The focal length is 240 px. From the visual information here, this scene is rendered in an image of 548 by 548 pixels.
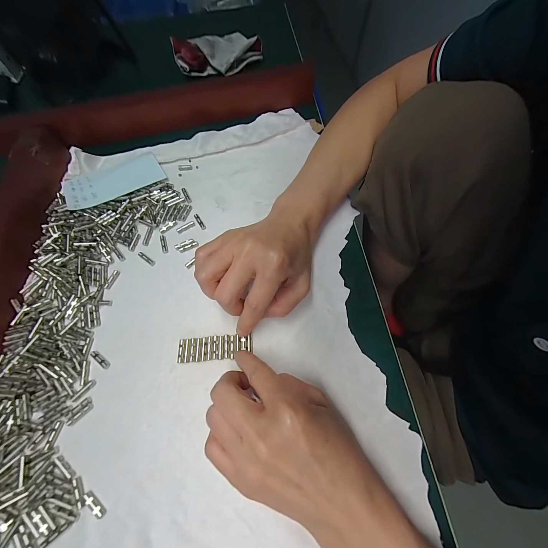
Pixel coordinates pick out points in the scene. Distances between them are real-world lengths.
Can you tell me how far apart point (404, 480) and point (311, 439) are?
101 mm

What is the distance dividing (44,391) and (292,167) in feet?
1.069

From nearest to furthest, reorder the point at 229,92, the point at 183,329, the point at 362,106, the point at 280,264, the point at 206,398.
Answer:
the point at 280,264
the point at 206,398
the point at 183,329
the point at 362,106
the point at 229,92

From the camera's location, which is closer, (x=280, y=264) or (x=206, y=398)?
(x=280, y=264)

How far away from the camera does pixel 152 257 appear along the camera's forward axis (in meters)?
0.252

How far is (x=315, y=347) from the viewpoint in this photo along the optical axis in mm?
216

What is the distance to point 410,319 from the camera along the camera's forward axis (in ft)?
1.351

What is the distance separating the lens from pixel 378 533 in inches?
5.16

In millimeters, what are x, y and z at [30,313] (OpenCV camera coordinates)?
(-225, 37, 226)

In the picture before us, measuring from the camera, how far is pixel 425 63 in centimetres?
24.1

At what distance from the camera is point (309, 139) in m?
0.309

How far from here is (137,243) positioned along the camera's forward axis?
259mm

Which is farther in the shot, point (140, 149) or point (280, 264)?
point (140, 149)

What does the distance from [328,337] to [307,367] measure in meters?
0.032

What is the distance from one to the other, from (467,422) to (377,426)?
0.234m

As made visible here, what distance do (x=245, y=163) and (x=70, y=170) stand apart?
21.4 cm

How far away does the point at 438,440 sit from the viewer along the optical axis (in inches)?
12.93

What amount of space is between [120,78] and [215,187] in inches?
12.20

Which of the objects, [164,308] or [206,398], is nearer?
[206,398]

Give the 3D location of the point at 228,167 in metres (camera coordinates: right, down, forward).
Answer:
(-0.054, -0.128, 0.295)

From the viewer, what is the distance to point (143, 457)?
7.44 inches

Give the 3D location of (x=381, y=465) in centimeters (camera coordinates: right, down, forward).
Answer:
(7.8, 13.9, 17.8)

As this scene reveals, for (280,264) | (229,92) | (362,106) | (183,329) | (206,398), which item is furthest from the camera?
(229,92)
